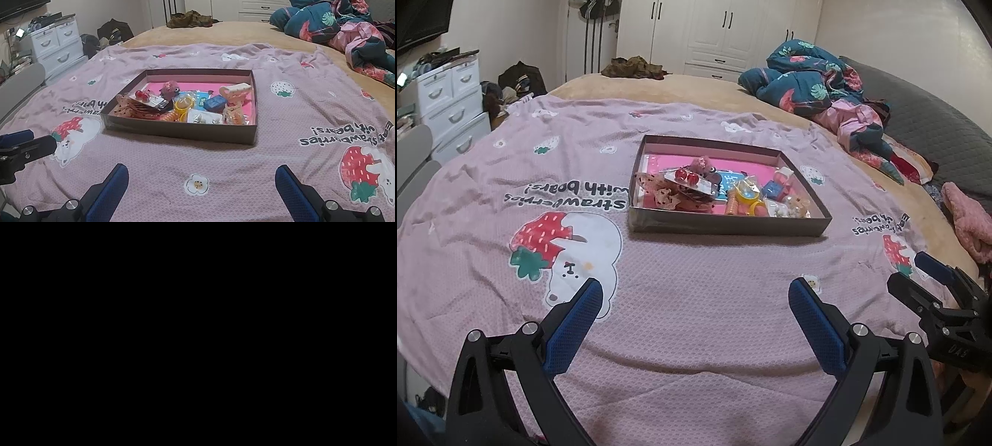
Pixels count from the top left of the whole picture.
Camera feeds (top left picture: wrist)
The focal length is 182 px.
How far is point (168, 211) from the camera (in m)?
0.198
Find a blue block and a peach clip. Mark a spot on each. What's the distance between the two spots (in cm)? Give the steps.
Blue block: at (215, 103), depth ≈ 35.1 cm
Peach clip: at (234, 90), depth ≈ 35.8 cm
Gap in the image plane ≈ 4.7 cm
Depth gap = 35.8 - 35.1 = 0.7 cm
Total distance = √(gap in the image plane² + depth gap²) = √(4.7² + 0.7²) = 4.8 cm
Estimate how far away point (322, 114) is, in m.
0.323
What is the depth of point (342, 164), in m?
0.215
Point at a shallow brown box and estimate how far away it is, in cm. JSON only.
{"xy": [180, 130], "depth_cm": 30.1}
